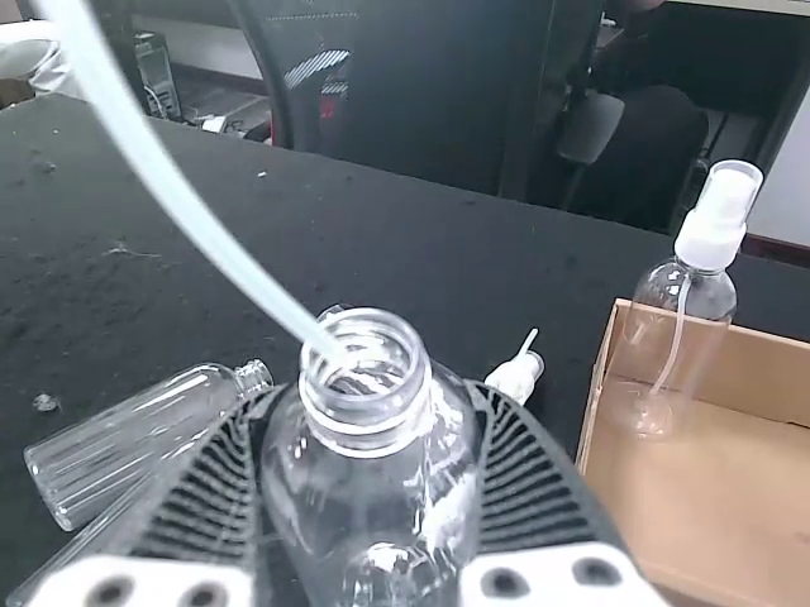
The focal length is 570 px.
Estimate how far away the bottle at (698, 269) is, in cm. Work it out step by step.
Physical size ≈ 13.4 cm
Opposite edges: (629, 427), (745, 163)
Size in the image = sqrt((745 - 629)^2 + (427 - 163)^2) = 288 px
Distance from the camera = focal length * physical size / size in the image = 570 * 13.4 / 288 = 26.5 cm
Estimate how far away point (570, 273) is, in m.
0.372
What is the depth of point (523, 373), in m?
0.295
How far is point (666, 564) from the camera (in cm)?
23.9
